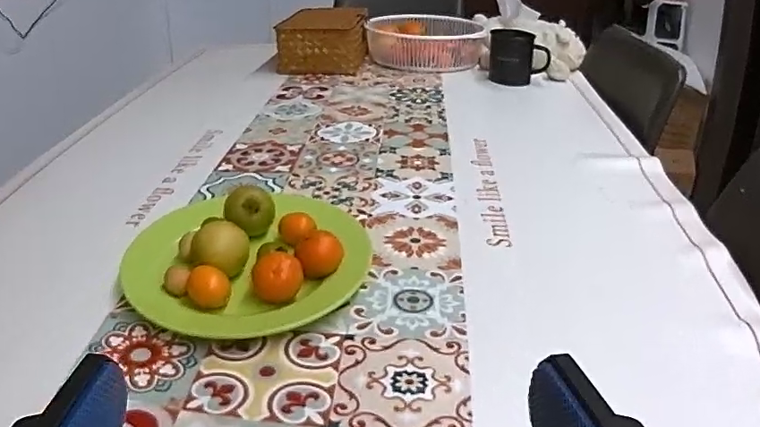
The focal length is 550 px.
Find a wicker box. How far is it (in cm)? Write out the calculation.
Pixel: (322, 39)
Edges: (275, 41), (365, 41)
Span in the image = 365 − 275 = 90 px
Physical span ≈ 17.5 cm
Depth = focal length × physical span ÷ span in the image = 550 × 17.5 ÷ 90 = 106.9 cm
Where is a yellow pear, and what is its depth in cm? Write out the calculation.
Pixel: (219, 245)
Edges: (191, 237), (249, 255)
Span in the image = √((249 − 191)² + (255 − 237)²) = 61 px
Physical span ≈ 5.1 cm
Depth = focal length × physical span ÷ span in the image = 550 × 5.1 ÷ 61 = 46.0 cm
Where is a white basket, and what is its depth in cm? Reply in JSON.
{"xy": [425, 42], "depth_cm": 101.7}
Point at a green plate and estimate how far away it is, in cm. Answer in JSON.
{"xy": [320, 302], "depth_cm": 41.5}
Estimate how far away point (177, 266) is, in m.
0.443
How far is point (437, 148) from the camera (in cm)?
71.4
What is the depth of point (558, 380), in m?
0.098
